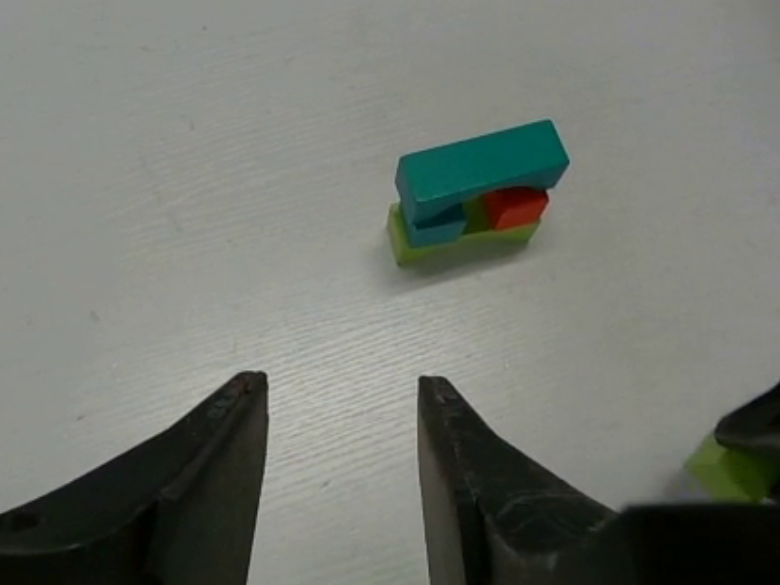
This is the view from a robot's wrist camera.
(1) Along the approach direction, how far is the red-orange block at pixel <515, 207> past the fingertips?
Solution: roughly 18.3 cm
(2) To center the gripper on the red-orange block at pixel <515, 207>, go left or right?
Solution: right
